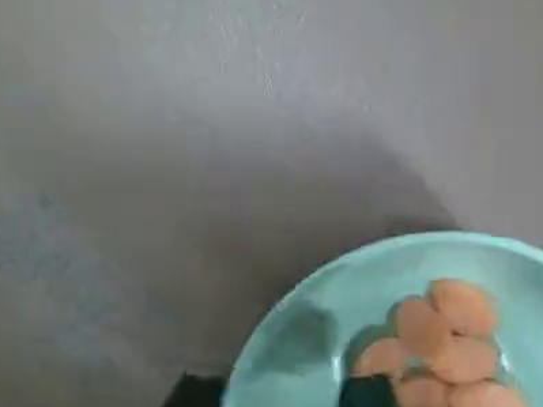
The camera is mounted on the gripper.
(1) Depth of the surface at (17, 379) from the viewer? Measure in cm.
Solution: 20.1 centimetres.
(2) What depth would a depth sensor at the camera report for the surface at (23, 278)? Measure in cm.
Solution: 19.8 centimetres.
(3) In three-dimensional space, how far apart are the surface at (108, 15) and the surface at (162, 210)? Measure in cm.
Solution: 6.9 centimetres.
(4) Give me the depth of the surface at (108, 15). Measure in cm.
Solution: 19.0 centimetres.
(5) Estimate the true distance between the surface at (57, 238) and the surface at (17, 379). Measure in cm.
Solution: 5.6 centimetres.
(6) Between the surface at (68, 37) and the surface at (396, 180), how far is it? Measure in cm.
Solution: 12.4 centimetres.
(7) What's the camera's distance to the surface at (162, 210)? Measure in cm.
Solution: 19.3 centimetres.
